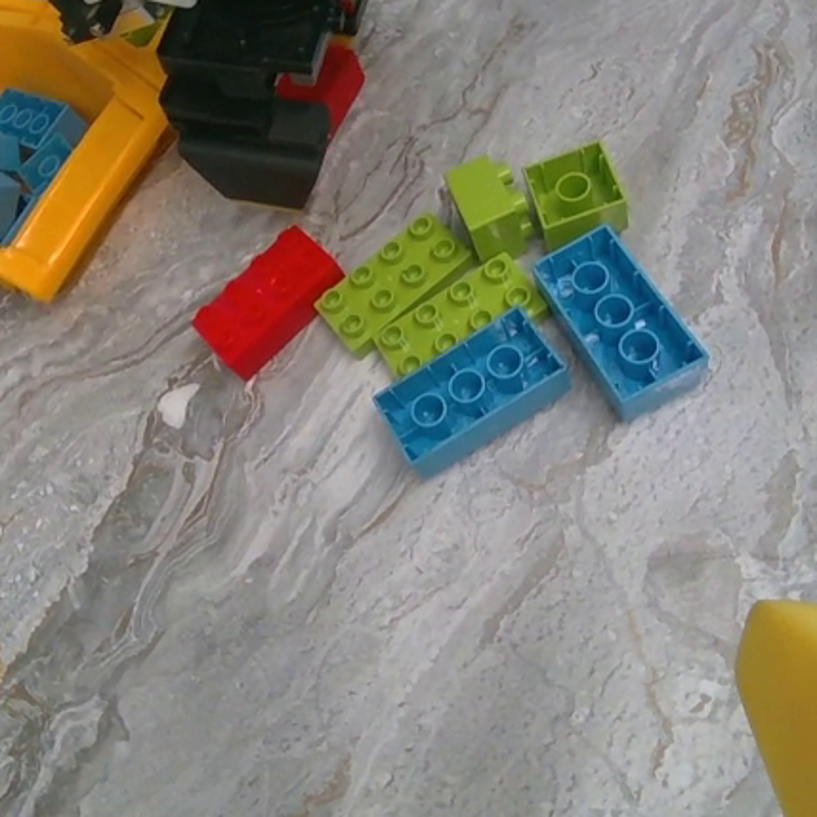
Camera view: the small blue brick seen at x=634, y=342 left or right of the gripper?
right

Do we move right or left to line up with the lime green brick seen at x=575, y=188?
right

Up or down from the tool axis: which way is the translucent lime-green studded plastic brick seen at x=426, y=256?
down

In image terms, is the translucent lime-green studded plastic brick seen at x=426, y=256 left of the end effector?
No

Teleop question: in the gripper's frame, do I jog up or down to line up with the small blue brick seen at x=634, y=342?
down

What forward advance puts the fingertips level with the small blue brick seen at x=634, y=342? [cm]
16.7

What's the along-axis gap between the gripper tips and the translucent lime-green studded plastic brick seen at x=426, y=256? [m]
0.231

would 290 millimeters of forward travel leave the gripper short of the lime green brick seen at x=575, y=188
No

